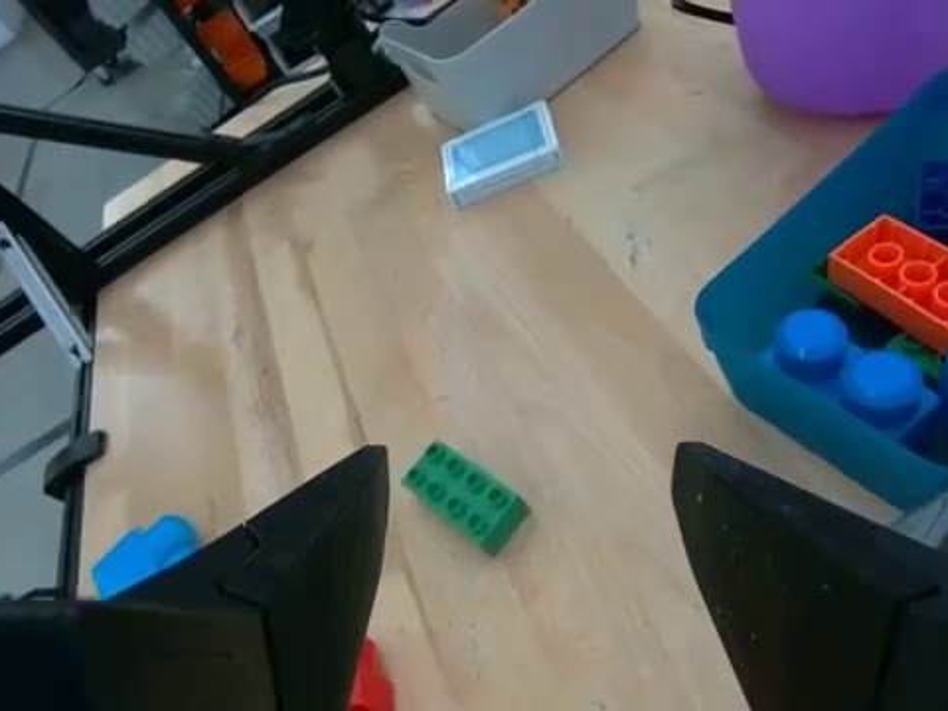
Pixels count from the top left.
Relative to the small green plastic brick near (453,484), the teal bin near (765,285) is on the right in the image.
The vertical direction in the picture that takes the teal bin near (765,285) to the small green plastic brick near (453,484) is down.
